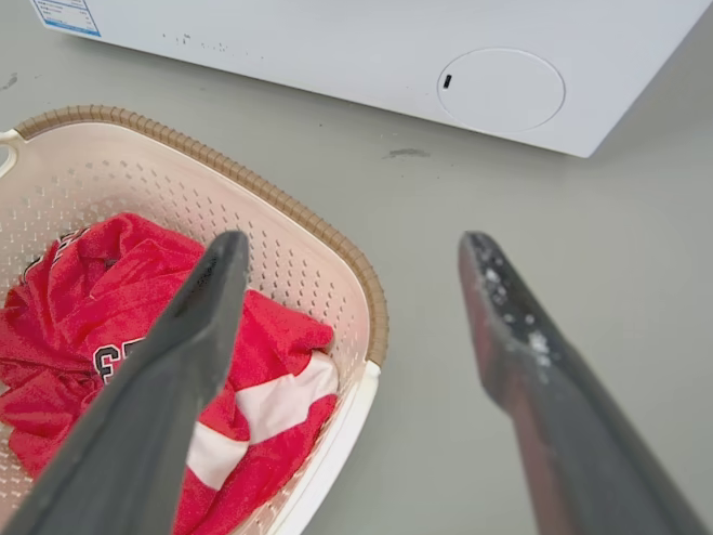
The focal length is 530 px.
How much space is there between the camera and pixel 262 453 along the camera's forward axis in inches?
15.66

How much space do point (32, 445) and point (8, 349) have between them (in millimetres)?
76

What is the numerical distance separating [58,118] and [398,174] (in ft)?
1.05

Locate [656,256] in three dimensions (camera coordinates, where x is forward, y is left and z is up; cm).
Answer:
(53.6, -29.8, 1.2)

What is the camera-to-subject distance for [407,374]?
46.7 centimetres

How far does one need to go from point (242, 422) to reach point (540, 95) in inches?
14.97

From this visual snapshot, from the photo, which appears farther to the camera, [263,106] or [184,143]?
[263,106]

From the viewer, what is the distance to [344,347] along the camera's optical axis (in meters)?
0.40

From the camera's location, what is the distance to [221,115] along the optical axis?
0.57m

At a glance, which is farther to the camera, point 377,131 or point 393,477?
point 377,131

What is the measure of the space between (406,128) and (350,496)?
372 millimetres

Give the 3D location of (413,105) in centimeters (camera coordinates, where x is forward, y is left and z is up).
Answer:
(53.6, -5.8, 16.7)

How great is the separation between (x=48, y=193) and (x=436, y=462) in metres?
0.37

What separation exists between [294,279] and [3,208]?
0.22 metres

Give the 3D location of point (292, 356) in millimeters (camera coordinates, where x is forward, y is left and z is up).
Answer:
(408, 49, -66)

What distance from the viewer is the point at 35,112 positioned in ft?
1.82

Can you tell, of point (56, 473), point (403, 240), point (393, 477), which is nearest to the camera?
point (56, 473)

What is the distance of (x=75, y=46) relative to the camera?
0.60 meters

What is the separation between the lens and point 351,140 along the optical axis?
1.877ft

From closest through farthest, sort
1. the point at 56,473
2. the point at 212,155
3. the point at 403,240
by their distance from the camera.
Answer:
the point at 56,473 < the point at 212,155 < the point at 403,240

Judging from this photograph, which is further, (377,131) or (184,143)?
(377,131)

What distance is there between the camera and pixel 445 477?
17.13 inches

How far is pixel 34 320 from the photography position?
0.41 m
